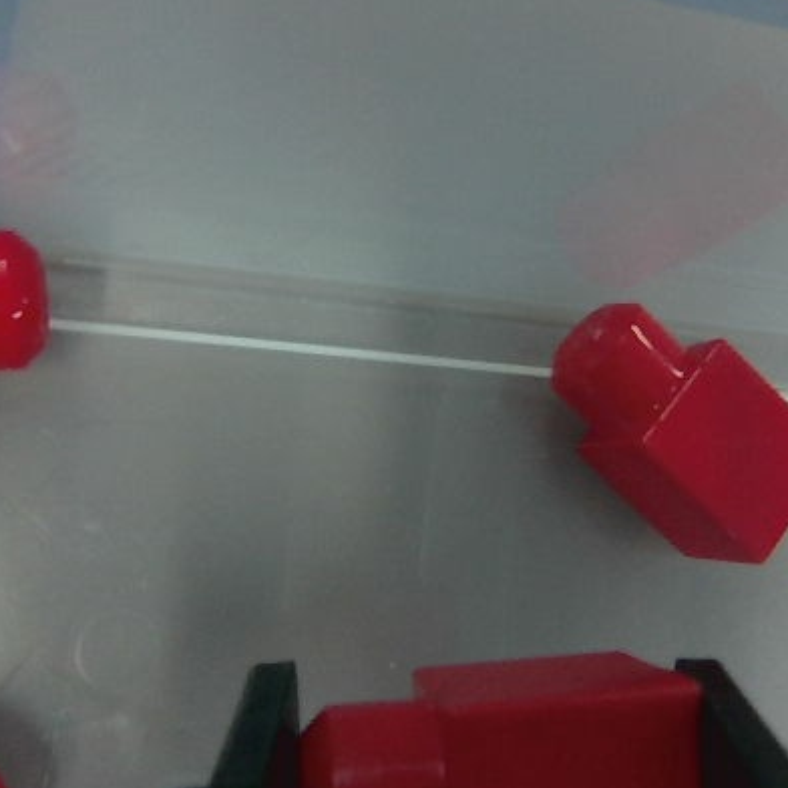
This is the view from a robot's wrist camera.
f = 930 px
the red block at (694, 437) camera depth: 0.19 meters.
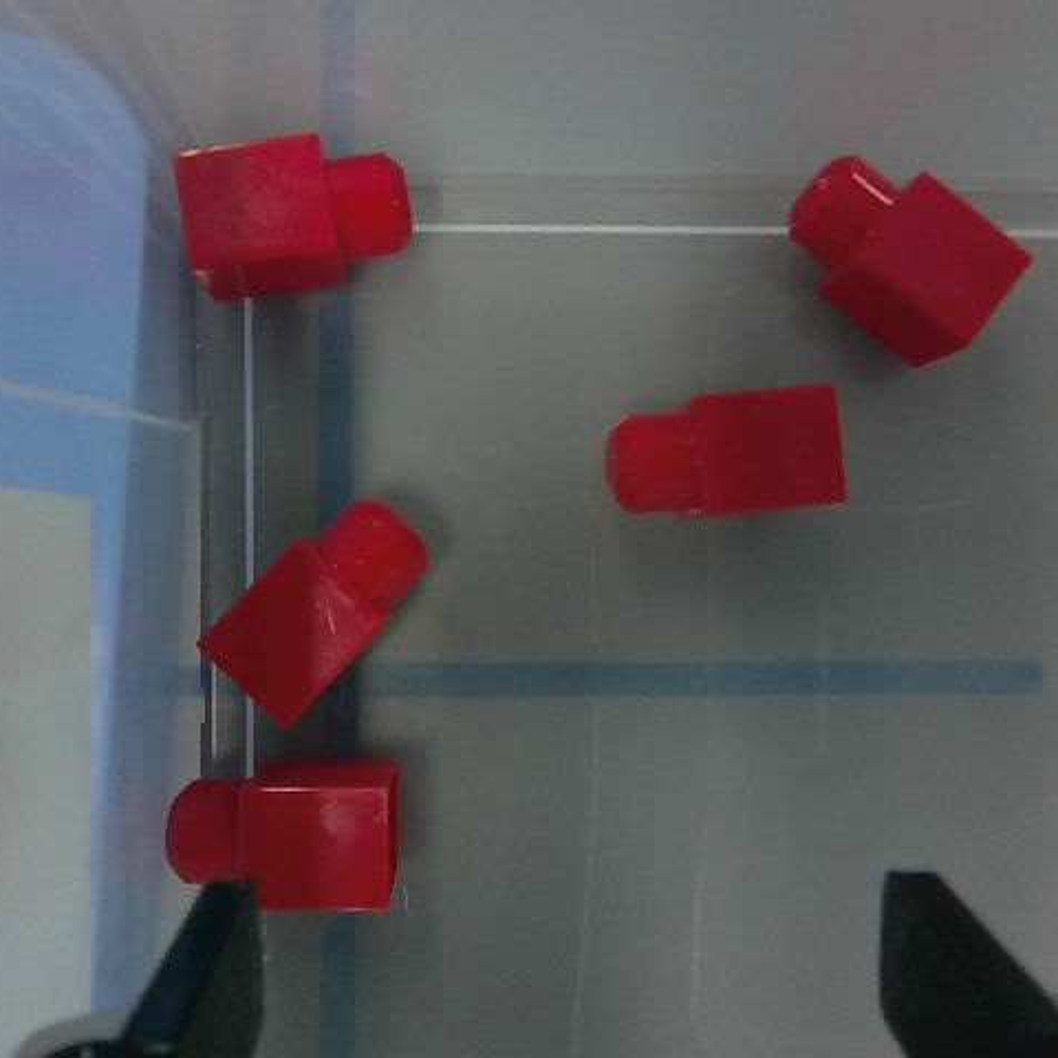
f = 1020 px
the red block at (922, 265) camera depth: 0.26 meters.
